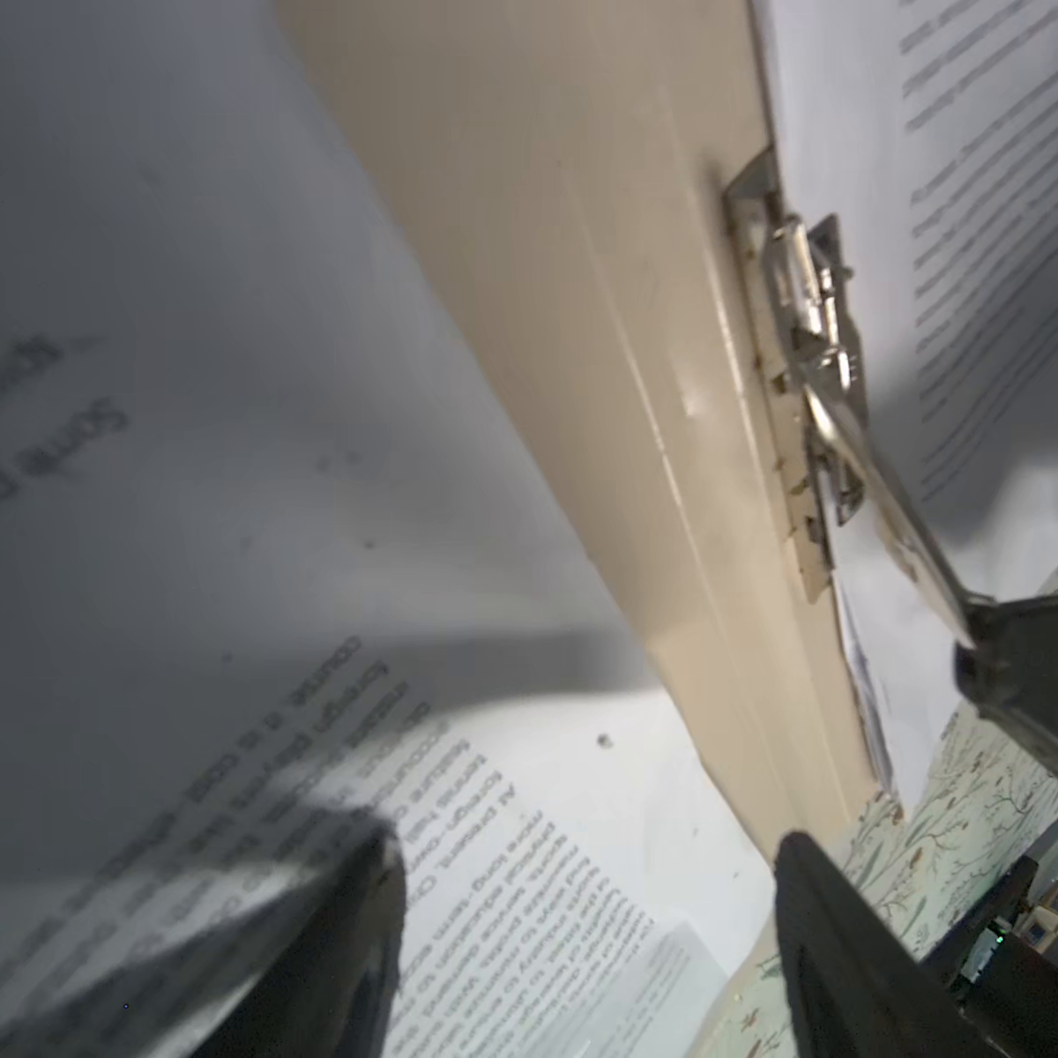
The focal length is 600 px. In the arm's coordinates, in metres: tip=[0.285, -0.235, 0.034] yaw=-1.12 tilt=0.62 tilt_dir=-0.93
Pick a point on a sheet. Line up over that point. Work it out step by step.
Sheet: at (173, 600)
Going straight down, the gripper lands at: (527, 801)
Offset right in the image ~ -0.043 m
Offset up in the image ~ 0.051 m
Image right, in the arm's axes = (cos(yaw), sin(yaw)) = (cos(-1.12), sin(-1.12)) = (0.436, -0.900)
Image up, in the arm's axes = (-sin(yaw), cos(yaw)) = (0.900, 0.436)
Move = offset right * image right + offset up * image up = -0.043 * (0.436, -0.900) + 0.051 * (0.900, 0.436) = (0.027, 0.061) m
Goal = tip + move = (0.285, -0.235) + (0.027, 0.061) = (0.312, -0.174) m
Distance to move = sqrt(0.027**2 + 0.061**2) = 0.067 m
Lined up before moving (within 0.02 m)? 0.067 >= 0.02, so no
